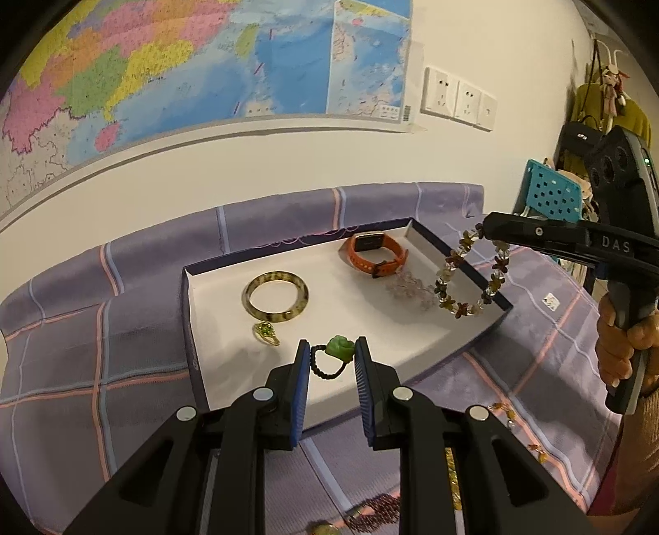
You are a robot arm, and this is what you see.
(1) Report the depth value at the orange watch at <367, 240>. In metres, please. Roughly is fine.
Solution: 0.30 metres
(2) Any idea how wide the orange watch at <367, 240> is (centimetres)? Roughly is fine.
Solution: 7 centimetres
